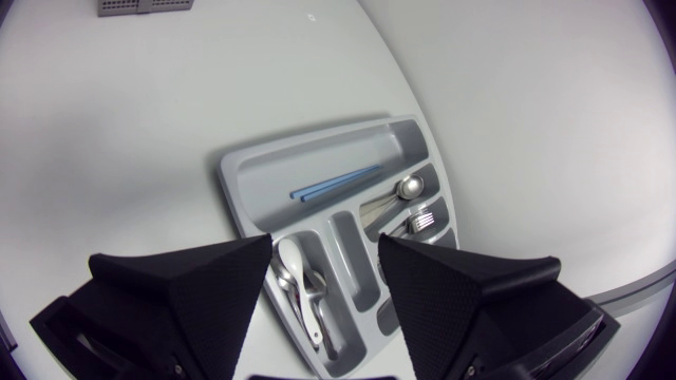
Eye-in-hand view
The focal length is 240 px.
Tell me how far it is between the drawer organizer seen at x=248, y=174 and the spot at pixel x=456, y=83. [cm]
54.0 centimetres
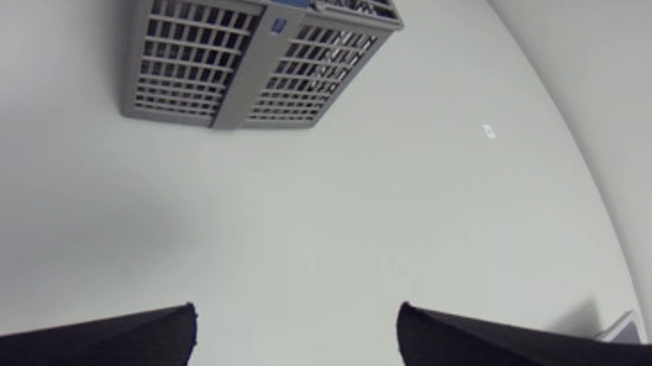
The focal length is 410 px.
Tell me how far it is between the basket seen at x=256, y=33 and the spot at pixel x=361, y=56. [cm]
7.2 centimetres
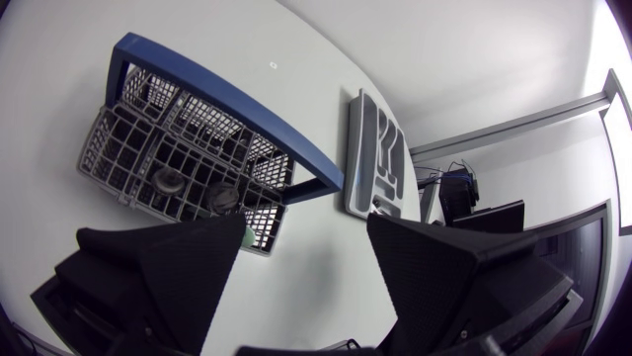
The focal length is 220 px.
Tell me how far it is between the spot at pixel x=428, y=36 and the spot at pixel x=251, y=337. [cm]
94.3 centimetres
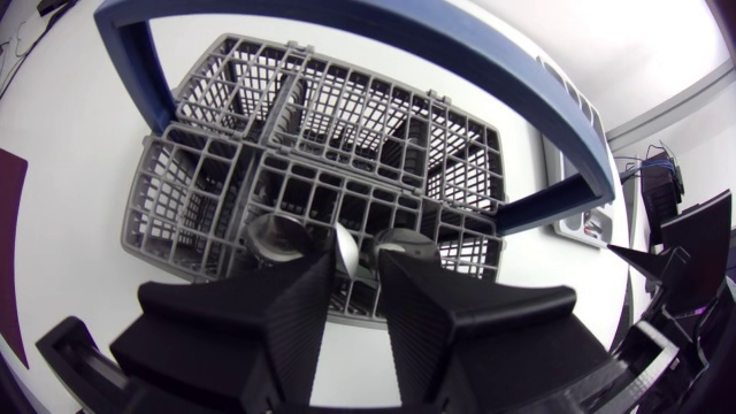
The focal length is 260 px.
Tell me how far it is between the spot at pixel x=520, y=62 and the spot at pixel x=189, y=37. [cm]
37.9 centimetres
